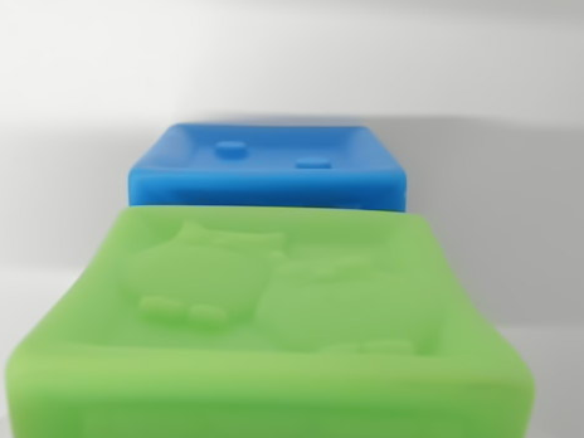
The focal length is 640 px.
What distance is the point at <246, 410> from the camera at?
Answer:
69 mm.
Which of the two, the point at <76, 426> or the point at <483, 63>, is further from the camera?
Answer:
The point at <483, 63>.
Who's closer to the camera, the point at <515, 131> or the point at <285, 407>?
Answer:
The point at <285, 407>.
what depth is the point at <278, 337> at
Answer:
74 mm.
